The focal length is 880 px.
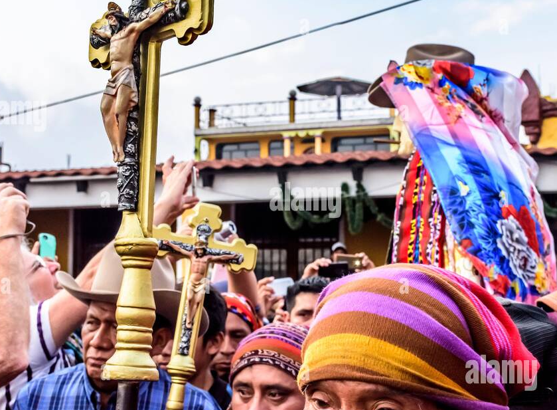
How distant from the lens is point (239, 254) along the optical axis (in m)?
2.55

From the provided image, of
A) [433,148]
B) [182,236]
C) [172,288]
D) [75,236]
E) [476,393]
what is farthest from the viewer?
[75,236]

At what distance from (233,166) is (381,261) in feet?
7.41

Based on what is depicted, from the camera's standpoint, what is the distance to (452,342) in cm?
151

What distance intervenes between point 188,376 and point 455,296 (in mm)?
865

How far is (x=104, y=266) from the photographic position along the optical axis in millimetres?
2685

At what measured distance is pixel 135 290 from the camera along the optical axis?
6.12 feet

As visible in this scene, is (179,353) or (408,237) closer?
(179,353)

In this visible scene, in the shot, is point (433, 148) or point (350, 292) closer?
point (350, 292)

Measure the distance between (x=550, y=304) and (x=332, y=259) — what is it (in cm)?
285

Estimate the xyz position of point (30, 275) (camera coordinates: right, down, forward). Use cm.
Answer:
(-99, 28, 353)

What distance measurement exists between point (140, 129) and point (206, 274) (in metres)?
0.58

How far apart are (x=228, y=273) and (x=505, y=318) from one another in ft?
9.71

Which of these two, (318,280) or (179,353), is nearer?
(179,353)

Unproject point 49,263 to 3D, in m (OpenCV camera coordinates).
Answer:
(-1.06, 0.27, 4.06)

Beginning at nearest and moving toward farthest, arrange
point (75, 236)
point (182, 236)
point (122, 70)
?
point (122, 70) < point (182, 236) < point (75, 236)

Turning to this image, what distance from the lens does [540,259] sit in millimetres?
3552

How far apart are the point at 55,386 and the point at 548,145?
30.1 feet

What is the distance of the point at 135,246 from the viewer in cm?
185

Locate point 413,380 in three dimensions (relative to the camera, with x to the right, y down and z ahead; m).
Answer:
(0.23, 0.30, 1.48)

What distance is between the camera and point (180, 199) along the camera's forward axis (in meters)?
2.40

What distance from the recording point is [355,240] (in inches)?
396

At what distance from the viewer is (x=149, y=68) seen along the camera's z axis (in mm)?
1952
